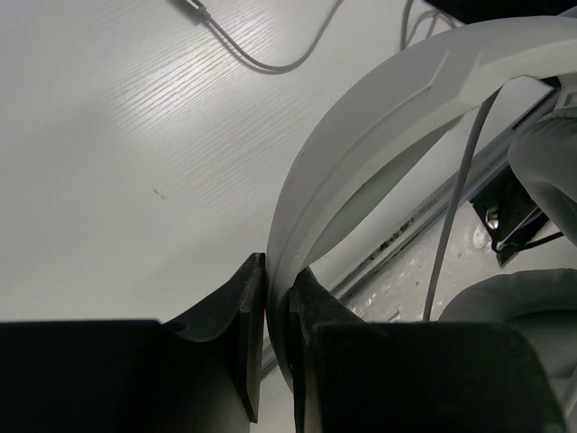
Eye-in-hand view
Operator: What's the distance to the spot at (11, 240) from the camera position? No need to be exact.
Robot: Approximately 31 cm
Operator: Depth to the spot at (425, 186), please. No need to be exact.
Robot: Approximately 44 cm
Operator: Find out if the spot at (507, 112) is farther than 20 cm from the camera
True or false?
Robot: True
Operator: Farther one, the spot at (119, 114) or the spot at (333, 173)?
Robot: The spot at (119, 114)
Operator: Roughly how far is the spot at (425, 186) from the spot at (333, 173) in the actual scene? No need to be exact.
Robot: Approximately 38 cm
